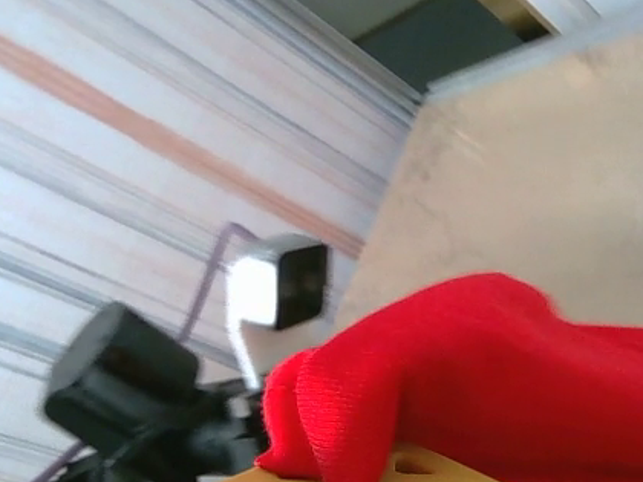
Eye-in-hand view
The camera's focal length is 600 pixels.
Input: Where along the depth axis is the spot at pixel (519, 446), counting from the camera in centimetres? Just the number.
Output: 9.8
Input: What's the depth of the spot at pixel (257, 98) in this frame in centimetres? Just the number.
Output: 86.5
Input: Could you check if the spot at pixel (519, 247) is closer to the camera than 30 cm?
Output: no
